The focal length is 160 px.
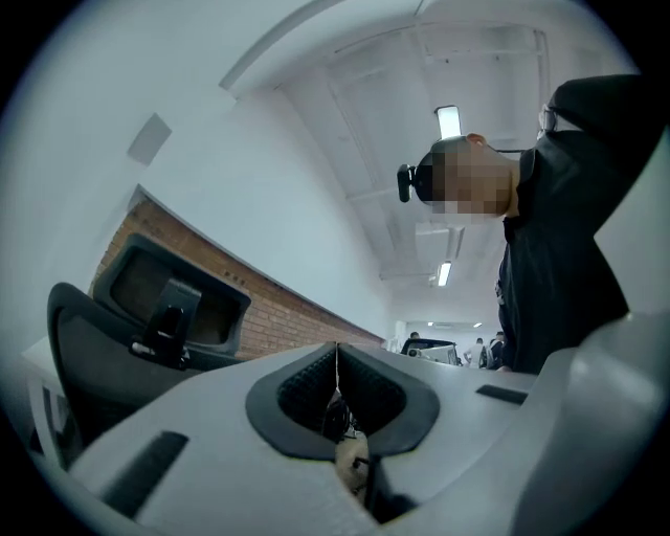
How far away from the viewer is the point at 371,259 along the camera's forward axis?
334.2cm

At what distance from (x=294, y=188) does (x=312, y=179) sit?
0.362 meters

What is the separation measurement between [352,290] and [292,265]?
4.388 feet

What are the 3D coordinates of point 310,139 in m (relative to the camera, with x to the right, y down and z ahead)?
(-0.308, -1.540, 1.620)

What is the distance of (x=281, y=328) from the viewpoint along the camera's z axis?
139.4 centimetres

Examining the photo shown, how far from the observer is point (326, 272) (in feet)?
6.247

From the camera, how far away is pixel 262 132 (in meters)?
1.043

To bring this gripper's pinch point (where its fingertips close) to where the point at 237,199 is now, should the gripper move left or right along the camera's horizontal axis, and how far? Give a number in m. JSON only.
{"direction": "left", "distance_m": 0.687}

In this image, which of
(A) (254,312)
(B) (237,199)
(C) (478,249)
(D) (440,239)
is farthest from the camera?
(C) (478,249)

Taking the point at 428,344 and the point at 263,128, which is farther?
the point at 263,128

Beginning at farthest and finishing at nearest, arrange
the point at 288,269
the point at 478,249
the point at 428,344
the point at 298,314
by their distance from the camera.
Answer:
the point at 478,249 > the point at 298,314 > the point at 288,269 > the point at 428,344

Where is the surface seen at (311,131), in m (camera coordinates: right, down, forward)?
(-0.297, -1.654, 1.589)

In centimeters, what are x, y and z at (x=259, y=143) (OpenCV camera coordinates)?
(-63.0, -100.4, 103.7)

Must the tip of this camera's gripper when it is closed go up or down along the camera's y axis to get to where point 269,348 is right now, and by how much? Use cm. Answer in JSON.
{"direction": "down", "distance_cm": 68.4}

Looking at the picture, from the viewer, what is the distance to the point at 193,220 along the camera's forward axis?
70.8cm

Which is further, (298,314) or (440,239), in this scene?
(440,239)

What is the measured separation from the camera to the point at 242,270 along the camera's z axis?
3.591ft

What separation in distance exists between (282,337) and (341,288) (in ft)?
3.611

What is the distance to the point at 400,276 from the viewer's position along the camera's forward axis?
3817 millimetres

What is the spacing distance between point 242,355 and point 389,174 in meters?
2.723

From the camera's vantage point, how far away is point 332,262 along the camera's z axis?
203.8 cm

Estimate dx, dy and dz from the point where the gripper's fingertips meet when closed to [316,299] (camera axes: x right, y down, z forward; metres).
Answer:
(-0.221, 0.332, 1.630)

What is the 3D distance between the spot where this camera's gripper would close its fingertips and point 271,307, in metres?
1.374

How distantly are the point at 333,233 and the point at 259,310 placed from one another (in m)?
1.310

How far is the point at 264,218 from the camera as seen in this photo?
1.150 m

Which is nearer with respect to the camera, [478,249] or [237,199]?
[237,199]

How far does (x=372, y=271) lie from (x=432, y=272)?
149.2 cm
